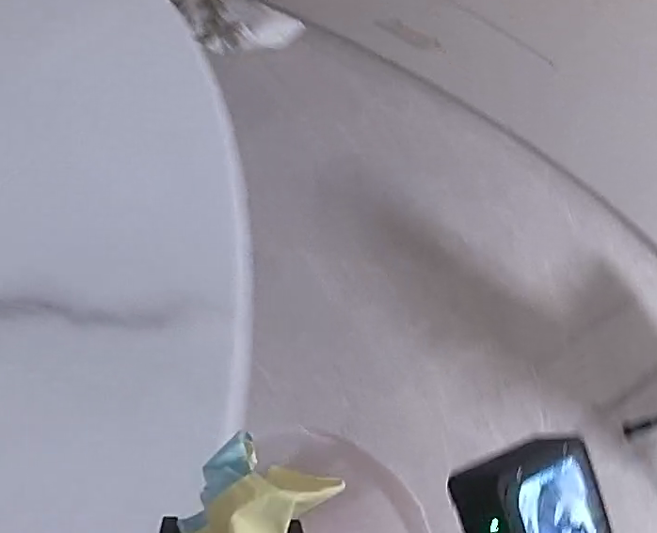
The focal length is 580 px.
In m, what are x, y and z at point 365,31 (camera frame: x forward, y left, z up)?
(1.764, -0.141, 0.761)

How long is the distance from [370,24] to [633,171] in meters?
0.941

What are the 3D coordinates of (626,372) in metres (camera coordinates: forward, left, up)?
(1.459, -0.843, -0.245)

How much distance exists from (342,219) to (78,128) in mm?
1063

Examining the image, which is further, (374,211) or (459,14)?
(459,14)

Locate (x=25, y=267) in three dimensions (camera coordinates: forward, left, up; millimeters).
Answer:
(243, 138, 5)

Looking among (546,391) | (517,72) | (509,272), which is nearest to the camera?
(546,391)

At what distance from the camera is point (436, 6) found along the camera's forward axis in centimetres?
161.6

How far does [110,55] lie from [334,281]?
36.15 inches

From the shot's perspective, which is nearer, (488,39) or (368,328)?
(368,328)

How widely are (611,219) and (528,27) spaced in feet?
2.307

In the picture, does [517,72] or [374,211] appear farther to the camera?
[517,72]

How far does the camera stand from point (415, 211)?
145.5cm

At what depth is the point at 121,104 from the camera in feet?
1.061

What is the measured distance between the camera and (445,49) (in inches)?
67.23

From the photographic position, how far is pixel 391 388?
1136 millimetres

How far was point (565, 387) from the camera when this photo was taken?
52.22 inches

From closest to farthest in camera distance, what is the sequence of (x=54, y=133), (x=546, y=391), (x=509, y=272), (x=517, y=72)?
(x=54, y=133) < (x=546, y=391) < (x=509, y=272) < (x=517, y=72)

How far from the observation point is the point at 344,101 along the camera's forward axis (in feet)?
5.349

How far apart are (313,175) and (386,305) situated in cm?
37.4

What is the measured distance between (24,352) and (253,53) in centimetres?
157.0

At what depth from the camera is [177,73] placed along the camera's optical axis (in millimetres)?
355

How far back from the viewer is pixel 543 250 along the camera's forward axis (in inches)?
62.06
